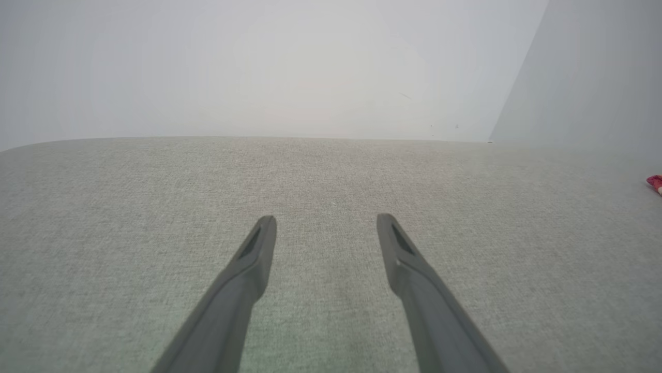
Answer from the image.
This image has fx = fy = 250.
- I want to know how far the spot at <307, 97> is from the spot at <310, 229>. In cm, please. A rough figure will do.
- approximately 39 centimetres
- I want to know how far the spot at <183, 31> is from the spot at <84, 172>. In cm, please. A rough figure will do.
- approximately 31 centimetres
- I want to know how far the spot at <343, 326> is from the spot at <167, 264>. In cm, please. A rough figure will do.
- approximately 12 centimetres
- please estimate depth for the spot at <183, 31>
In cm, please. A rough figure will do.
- approximately 44 centimetres
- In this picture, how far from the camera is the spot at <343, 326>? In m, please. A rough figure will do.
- approximately 0.14 metres
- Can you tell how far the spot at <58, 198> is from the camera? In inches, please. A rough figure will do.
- approximately 8 inches
